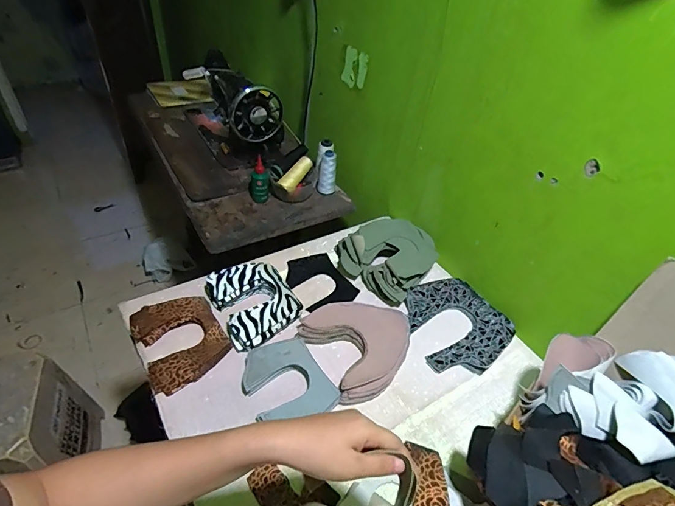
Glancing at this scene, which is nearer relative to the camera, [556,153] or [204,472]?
[204,472]

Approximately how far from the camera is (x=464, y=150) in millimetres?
721

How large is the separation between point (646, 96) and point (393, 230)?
0.464 m

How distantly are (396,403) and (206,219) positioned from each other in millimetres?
589

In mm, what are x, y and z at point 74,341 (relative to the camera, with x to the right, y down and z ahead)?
(-1018, 342, 1506)

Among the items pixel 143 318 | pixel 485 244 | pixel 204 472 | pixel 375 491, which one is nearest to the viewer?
pixel 204 472

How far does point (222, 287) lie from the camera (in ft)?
2.325

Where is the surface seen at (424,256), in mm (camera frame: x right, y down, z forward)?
(172, 8, 784)

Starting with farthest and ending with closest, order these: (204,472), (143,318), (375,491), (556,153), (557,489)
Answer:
(143,318), (556,153), (375,491), (557,489), (204,472)

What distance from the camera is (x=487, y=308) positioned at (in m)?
0.760

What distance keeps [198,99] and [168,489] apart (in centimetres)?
124.0

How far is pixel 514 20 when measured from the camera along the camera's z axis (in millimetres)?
574

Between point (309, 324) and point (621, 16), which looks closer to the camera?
point (621, 16)

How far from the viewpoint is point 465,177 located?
0.738 m

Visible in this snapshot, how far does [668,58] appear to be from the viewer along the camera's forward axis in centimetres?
44.4

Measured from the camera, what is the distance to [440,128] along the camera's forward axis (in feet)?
2.460

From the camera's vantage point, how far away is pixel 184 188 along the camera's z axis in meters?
0.941

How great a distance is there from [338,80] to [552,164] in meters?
0.591

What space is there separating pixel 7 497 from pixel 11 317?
1.538 meters

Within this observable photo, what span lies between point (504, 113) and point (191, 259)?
1.309 metres

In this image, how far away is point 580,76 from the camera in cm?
52.5

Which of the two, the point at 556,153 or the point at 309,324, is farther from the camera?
the point at 309,324

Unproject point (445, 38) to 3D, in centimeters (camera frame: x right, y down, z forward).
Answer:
(18.4, -36.6, 67.5)
